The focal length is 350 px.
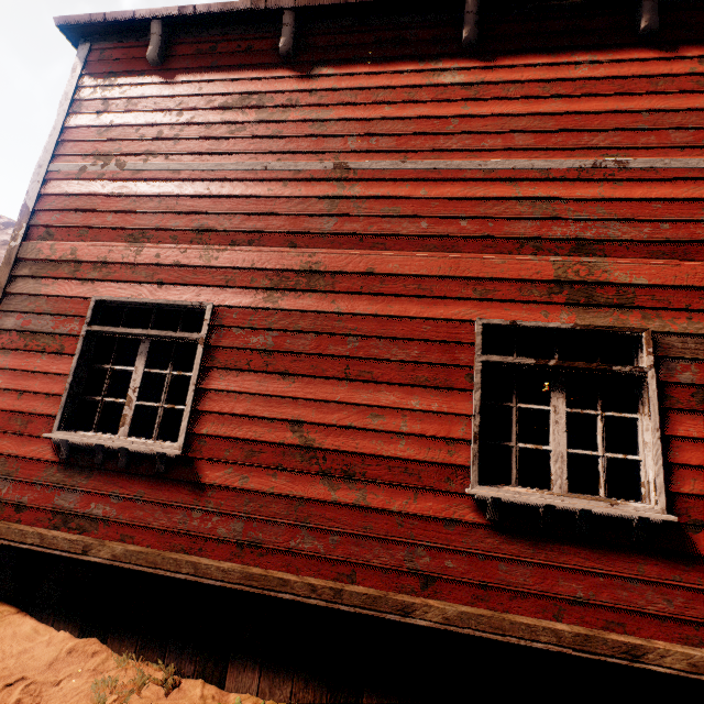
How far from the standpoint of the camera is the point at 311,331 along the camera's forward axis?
11.2 feet

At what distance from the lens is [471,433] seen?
300 centimetres

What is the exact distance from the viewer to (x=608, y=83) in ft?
11.9

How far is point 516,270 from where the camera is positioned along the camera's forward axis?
10.7ft

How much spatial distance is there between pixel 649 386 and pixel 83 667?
514cm

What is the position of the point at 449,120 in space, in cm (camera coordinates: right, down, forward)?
(104, -248, 378)

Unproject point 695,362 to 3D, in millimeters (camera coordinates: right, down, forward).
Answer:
(2836, 86, 2904)

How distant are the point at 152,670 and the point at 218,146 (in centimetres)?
522

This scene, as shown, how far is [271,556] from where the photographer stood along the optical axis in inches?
118

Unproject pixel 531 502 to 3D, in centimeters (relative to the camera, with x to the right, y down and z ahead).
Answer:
(142, 118, 277)

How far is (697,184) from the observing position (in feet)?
10.7

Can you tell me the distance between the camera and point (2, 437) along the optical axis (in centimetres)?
361

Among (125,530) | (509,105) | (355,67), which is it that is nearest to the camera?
(125,530)

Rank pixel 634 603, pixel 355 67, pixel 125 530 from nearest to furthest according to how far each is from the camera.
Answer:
pixel 634 603
pixel 125 530
pixel 355 67

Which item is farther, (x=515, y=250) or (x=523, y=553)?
(x=515, y=250)

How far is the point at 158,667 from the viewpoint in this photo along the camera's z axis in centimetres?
298

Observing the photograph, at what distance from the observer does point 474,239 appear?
342 centimetres

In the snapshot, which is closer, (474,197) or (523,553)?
(523,553)

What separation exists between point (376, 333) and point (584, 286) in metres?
1.91

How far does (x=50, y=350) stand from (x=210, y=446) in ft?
7.08

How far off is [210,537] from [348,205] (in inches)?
135

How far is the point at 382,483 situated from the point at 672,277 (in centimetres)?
309

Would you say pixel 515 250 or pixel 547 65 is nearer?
pixel 515 250
